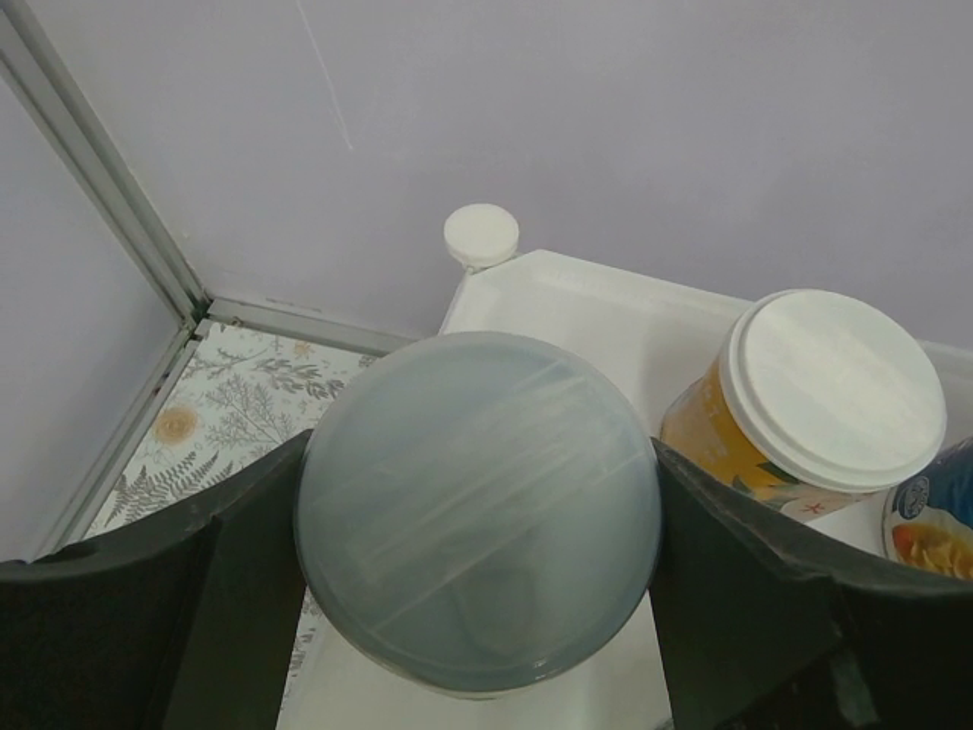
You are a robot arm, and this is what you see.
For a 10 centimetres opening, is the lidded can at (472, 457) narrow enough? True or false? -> true
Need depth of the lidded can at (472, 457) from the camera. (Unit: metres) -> 0.119 metres
